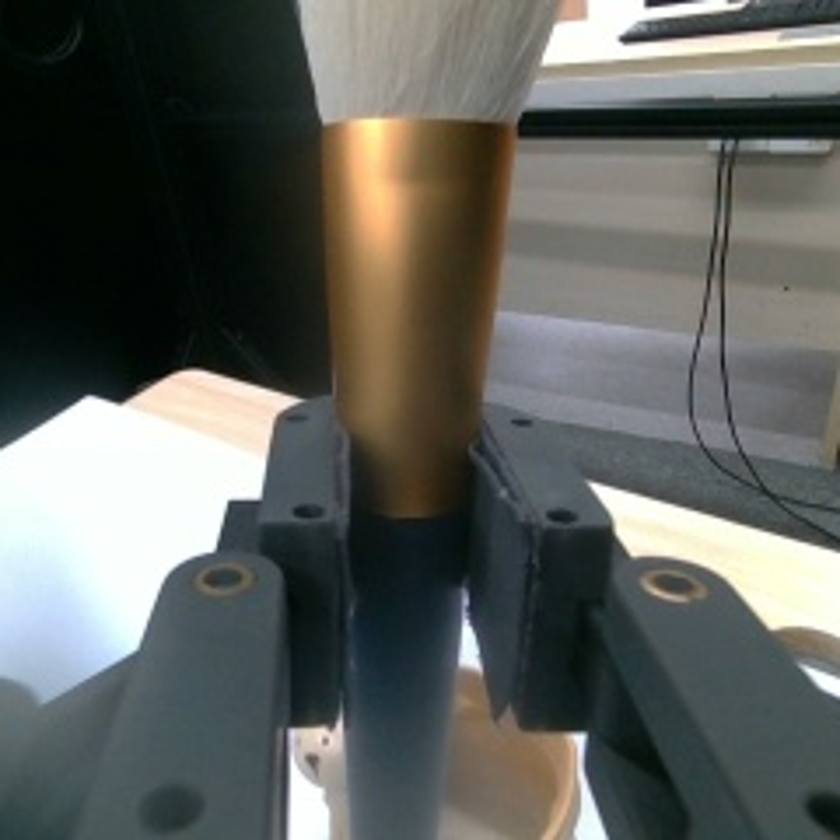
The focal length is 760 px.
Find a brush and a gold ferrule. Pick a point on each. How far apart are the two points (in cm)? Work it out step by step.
Brush: pixel (421, 61), depth ≈ 7.1 cm
Gold ferrule: pixel (414, 169), depth ≈ 7.2 cm
Gap across the image ≈ 1.0 cm
Depth gap = 7.2 − 7.1 = 0.1 cm
Total distance = √(gap across the image² + depth gap²) = √(1.0² + 0.1²) = 1.0 cm
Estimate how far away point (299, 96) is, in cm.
119.3
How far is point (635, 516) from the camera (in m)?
0.450
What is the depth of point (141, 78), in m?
1.323
